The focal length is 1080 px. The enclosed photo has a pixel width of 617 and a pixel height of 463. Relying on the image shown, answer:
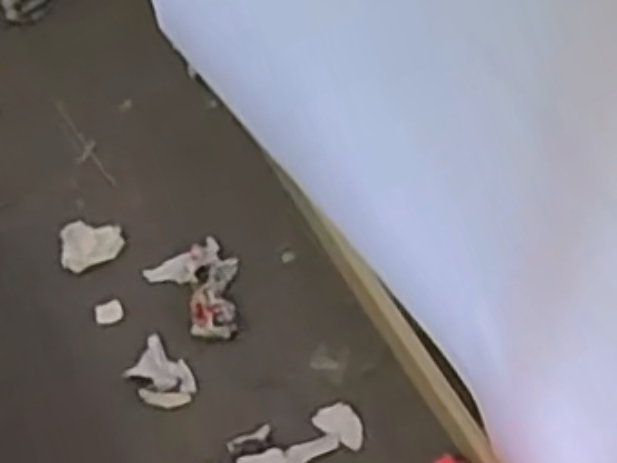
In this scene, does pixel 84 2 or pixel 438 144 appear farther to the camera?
pixel 84 2

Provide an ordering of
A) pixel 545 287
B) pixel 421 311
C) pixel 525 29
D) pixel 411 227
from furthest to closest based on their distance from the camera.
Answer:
1. pixel 421 311
2. pixel 411 227
3. pixel 545 287
4. pixel 525 29

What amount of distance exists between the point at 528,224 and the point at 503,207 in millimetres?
33

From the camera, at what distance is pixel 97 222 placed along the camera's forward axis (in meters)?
1.500

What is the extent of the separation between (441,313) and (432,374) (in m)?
0.225

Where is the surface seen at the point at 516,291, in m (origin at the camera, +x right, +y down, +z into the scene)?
(0.164, 0.047, 0.847)

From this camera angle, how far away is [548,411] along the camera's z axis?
92.3 cm

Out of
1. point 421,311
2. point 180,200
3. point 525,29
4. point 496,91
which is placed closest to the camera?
point 525,29

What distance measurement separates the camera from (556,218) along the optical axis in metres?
0.700

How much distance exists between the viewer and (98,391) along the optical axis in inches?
53.79

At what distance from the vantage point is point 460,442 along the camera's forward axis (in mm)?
1266

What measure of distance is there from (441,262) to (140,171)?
2.193 ft

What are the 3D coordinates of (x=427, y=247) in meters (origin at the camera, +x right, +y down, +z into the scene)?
(0.110, 0.015, 0.998)

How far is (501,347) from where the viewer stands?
0.957 meters

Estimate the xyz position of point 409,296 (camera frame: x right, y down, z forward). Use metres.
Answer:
(0.107, 0.070, 1.144)

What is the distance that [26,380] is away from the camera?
4.551 feet

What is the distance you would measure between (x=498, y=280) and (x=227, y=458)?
0.547m

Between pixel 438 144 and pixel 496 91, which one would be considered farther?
pixel 438 144

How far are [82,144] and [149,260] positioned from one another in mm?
229

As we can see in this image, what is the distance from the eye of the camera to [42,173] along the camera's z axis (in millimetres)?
1558

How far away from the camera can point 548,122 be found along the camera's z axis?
0.646 metres

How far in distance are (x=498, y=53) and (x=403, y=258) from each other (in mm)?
440

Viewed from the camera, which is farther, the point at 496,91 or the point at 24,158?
the point at 24,158
